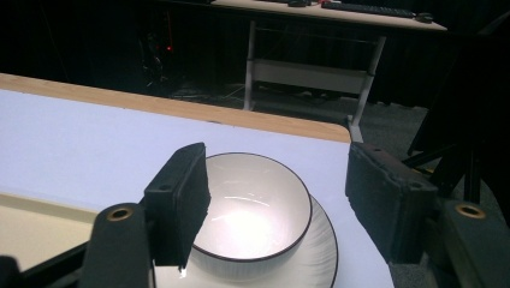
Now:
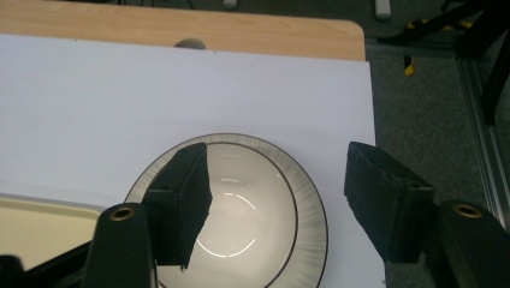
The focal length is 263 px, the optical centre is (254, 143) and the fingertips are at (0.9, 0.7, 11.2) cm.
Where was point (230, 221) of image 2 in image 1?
[241, 233]
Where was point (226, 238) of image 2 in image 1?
[237, 247]
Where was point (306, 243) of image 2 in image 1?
[316, 257]
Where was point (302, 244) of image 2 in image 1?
[312, 259]
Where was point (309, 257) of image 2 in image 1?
[320, 269]
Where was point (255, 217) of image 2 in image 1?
[266, 231]
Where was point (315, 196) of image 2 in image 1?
[323, 216]
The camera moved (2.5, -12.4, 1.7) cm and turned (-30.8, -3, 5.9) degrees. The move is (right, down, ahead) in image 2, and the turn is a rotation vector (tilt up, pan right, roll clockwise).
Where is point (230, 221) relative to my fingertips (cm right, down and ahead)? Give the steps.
Same point in image 1: (241, 233)
Lens distortion: small
Without the rotation = (241, 233) rotated by (30.8, 3, -5.9) degrees = (257, 88)
Shift in y = 88 - 221 = -133 px
Pixels from centre = 88 - 143 = -55 px
Depth = (focal length · move down - pixels from centre · move ahead) / shift = (263 · (-12.4) - (-55) · 1.7) / (-133) = (-3261.2 - (-93.5)) / (-133) = -3167.7 / (-133) = 23.8 cm
Right of the camera = (x - centre x) · depth / focal length = (230 - 254) · 23.8 / 263 = -2.2 cm
Down from the camera = (y - centre y) · depth / focal length = (221 - 143) · 23.8 / 263 = 7.1 cm
Offset = (right, down, depth) - fingertips = (-2.2, 7.1, 23.8) - (0.9, 0.7, 11.2) = (-3.1, 6.4, 12.6) cm
Is that point where the fingertips would close? no
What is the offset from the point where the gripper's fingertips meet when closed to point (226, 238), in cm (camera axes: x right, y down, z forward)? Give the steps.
Same point in image 1: (237, 247)
Lens distortion: small
Without the rotation = (237, 247) rotated by (30.8, 3, -5.9) degrees = (255, 101)
Shift in y = 101 - 238 = -137 px
Pixels from centre = 101 - 143 = -42 px
Depth = (focal length · move down - pixels from centre · move ahead) / shift = (263 · (-12.4) - (-42) · 1.7) / (-137) = (-3261.2 - (-71.4)) / (-137) = -3189.8 / (-137) = 23.3 cm
Right of the camera = (x - centre x) · depth / focal length = (226 - 254) · 23.3 / 263 = -2.5 cm
Down from the camera = (y - centre y) · depth / focal length = (238 - 143) · 23.3 / 263 = 8.4 cm
Offset = (right, down, depth) - fingertips = (-2.5, 8.4, 23.3) - (0.9, 0.7, 11.2) = (-3.4, 7.7, 12.1) cm
Is that point where the fingertips would close? no
